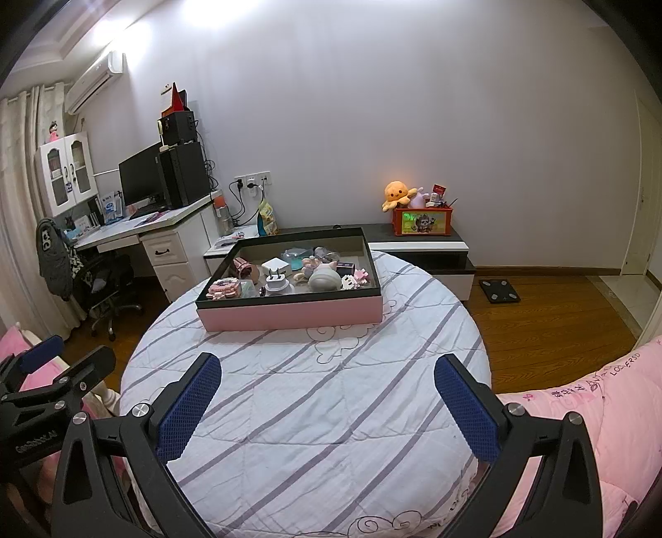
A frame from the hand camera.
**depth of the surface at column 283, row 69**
The surface at column 283, row 69 sits about 42.3 inches away.

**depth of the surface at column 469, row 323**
The surface at column 469, row 323 sits about 13.1 inches away.

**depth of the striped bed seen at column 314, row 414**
The striped bed seen at column 314, row 414 sits about 9.8 inches away.

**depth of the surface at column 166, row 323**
The surface at column 166, row 323 sits about 15.9 inches away.

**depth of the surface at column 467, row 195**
The surface at column 467, row 195 sits about 53.7 inches away.

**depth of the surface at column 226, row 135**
The surface at column 226, row 135 sits about 52.3 inches away.

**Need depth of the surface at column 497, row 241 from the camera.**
Looks like 58.3 inches.

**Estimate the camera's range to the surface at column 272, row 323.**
14.5 inches.

